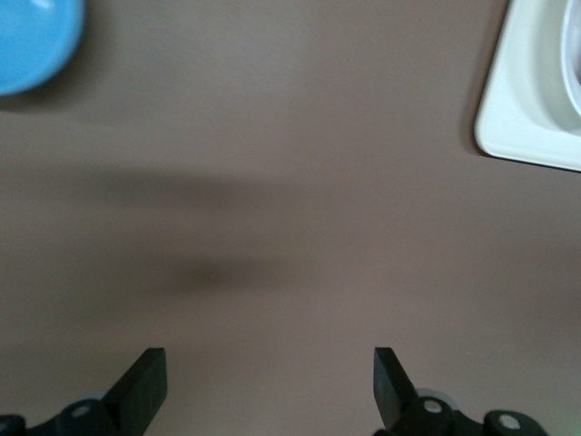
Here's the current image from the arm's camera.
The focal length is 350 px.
To point the jaws dead-on at the blue bowl at x=32, y=45, how much should they move horizontally and vertically in the gripper's frame? 6.8 inches left / 7.0 inches up
What two moves in the plane perpendicular to the gripper's axis would put the TCP in line with the tray at x=521, y=119? 10.5 inches right / 6.2 inches up
How far forward must the end effector still travel before its fingertips come level with the tray at x=521, y=119? Roughly 9.6 inches
Where along the depth axis is the blue bowl at x=32, y=45, counting from the camera? Roughly 9.6 inches
